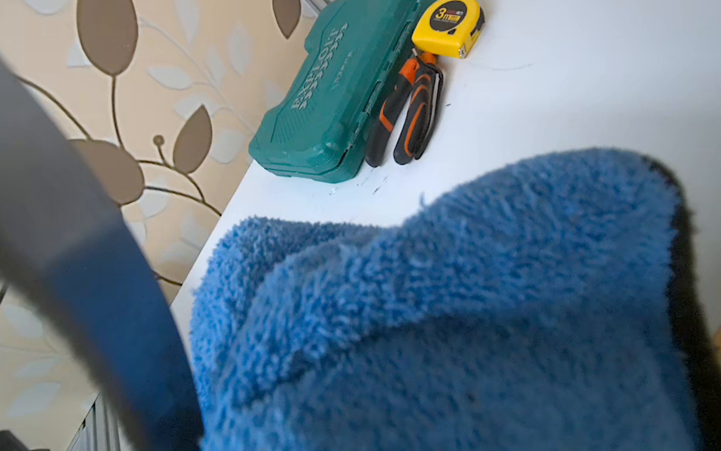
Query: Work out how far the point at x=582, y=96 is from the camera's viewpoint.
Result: around 297 millimeters
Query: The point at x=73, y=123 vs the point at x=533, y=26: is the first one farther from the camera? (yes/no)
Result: yes
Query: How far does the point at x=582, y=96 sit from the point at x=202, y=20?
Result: around 547 millimeters
